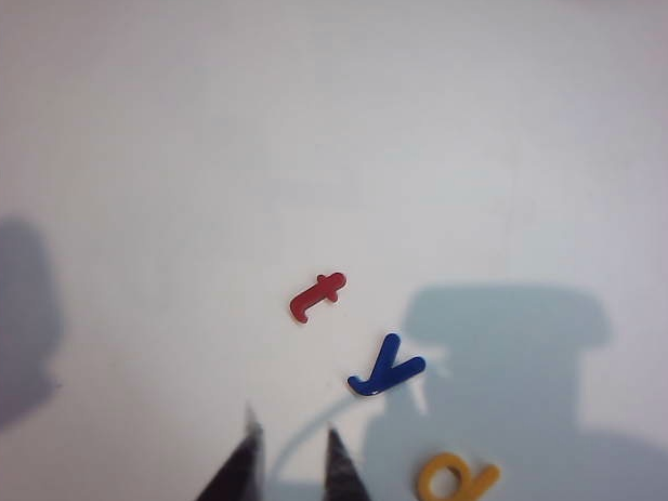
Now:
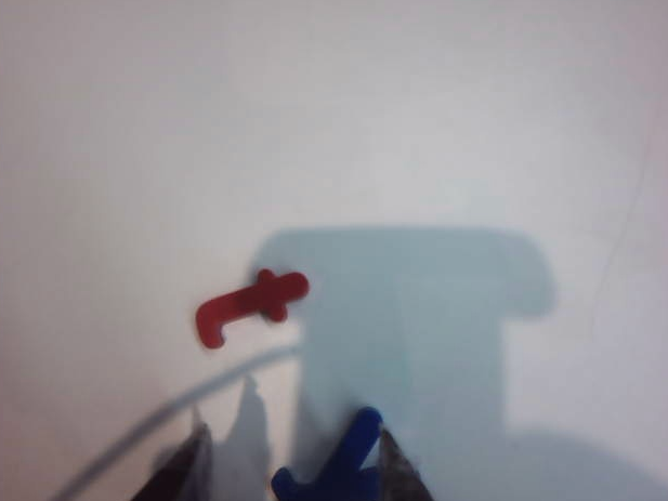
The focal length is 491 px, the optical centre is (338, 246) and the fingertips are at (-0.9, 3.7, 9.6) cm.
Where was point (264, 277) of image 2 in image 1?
[320, 279]
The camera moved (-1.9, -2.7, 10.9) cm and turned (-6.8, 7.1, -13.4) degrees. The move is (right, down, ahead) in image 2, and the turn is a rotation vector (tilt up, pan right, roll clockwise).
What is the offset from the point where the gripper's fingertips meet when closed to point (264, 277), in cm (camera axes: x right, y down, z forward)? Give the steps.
Match in image 1: (320, 279)
Lens distortion: small
With the camera's turn undone = (320, 279) rotated by (6.8, -7.1, 13.4) degrees = (259, 209)
Parallax in y = 209 - 277 = -68 px
Pixels from centre = 209 - 246 = -37 px
Depth = (focal length · move down - pixels from centre · move ahead) / parallax = (491 · (-2.7) - (-37) · 10.9) / (-68) = (-1325.7 - (-403.3)) / (-68) = -922.4 / (-68) = 13.6 cm
Right of the camera = (x - centre x) · depth / focal length = (264 - 338) · 13.6 / 491 = -2.0 cm
Down from the camera = (y - centre y) · depth / focal length = (277 - 246) · 13.6 / 491 = 0.9 cm
From the fingertips = (right, down, depth) - fingertips = (-2.0, 0.9, 13.6) - (-0.9, 3.7, 9.6) = (-1.1, -2.8, 4.0) cm
If I closed now, would that point be between the fingertips? no
